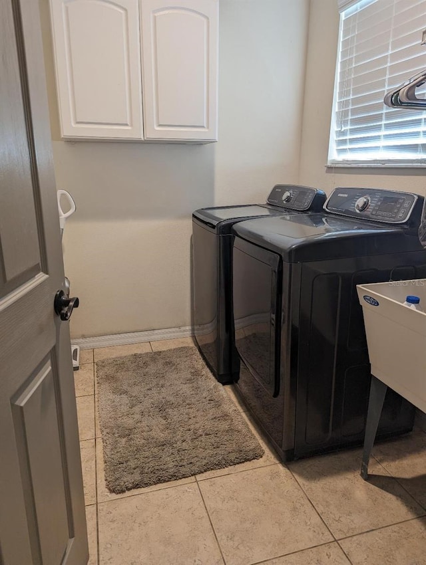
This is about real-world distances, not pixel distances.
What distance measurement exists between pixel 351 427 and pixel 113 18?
2356mm

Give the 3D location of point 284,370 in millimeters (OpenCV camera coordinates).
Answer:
(291, 359, 1608)

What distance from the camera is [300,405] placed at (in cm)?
163

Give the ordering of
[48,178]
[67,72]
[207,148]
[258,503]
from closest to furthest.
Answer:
[48,178], [258,503], [67,72], [207,148]

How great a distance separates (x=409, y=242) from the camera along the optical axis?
1598 millimetres

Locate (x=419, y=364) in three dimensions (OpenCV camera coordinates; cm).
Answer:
(67, 27, 128)

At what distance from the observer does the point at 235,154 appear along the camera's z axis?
280 centimetres

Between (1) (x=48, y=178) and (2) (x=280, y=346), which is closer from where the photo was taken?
(1) (x=48, y=178)

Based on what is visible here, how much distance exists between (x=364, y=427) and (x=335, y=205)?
1.08 meters

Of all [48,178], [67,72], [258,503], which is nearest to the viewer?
[48,178]

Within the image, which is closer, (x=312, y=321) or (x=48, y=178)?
(x=48, y=178)

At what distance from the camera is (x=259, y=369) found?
1841 millimetres

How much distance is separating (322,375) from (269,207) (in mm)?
1333

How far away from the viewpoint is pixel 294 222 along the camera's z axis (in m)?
1.87

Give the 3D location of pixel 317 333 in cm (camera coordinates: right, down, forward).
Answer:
(42, 20, 158)

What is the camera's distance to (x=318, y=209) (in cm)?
227

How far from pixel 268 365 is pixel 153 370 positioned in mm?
1010

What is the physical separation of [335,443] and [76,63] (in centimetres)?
229

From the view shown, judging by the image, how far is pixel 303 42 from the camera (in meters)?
2.71

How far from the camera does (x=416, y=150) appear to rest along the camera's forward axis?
186cm

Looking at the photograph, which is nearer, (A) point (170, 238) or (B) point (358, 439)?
(B) point (358, 439)

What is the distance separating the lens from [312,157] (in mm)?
2750

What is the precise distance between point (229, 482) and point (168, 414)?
0.54 meters
